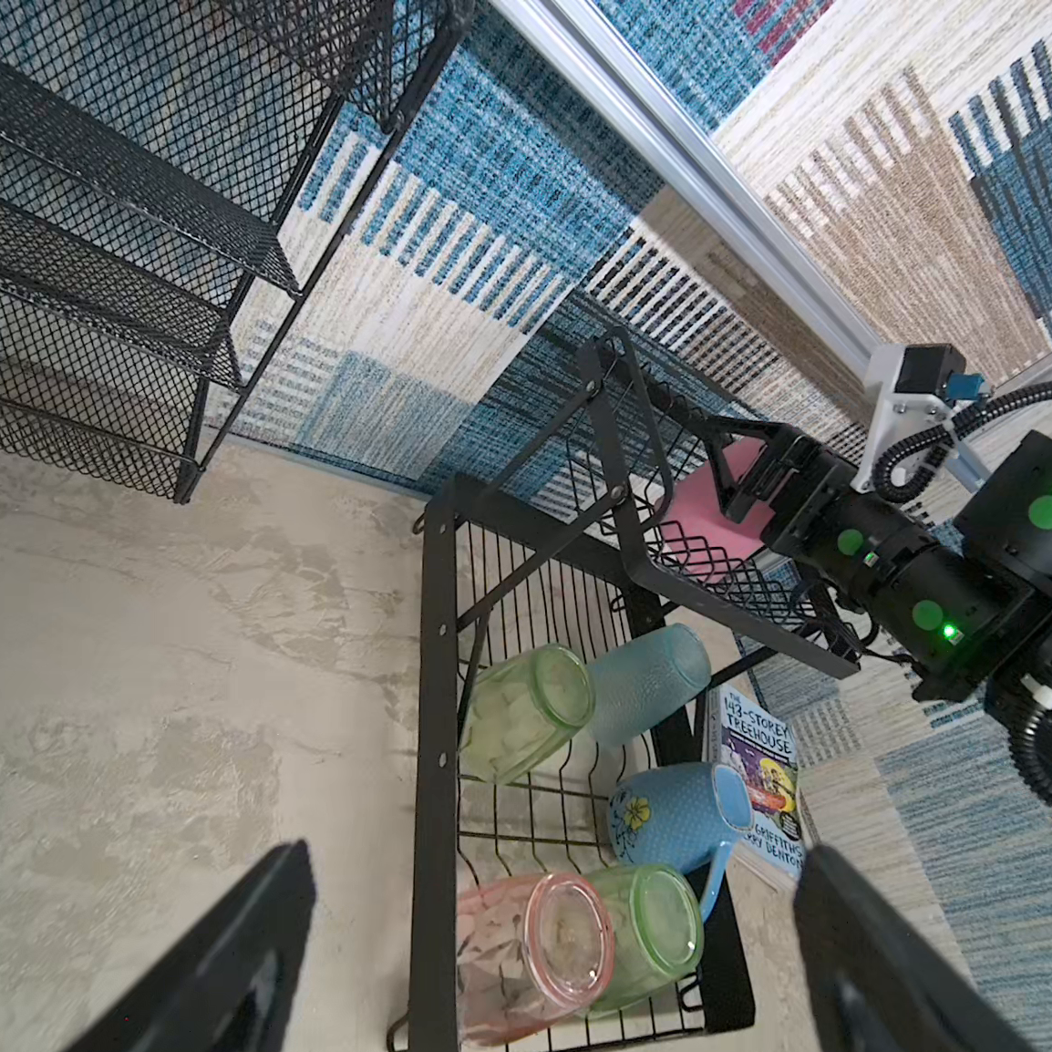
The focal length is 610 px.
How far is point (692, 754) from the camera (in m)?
0.603
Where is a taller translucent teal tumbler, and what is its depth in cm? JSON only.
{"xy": [652, 674], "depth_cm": 53.8}
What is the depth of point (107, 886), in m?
0.317
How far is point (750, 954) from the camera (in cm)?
59.9
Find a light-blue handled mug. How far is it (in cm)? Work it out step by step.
Pixel: (682, 807)
Edge pixels: (614, 792), (732, 850)
Apparent span = √((732 - 614)² + (850 - 792)²) = 131 px
Real span ≈ 10.9 cm
Distance from the camera = focal length × real span / apparent span = 610 × 10.9 / 131 = 50.8 cm
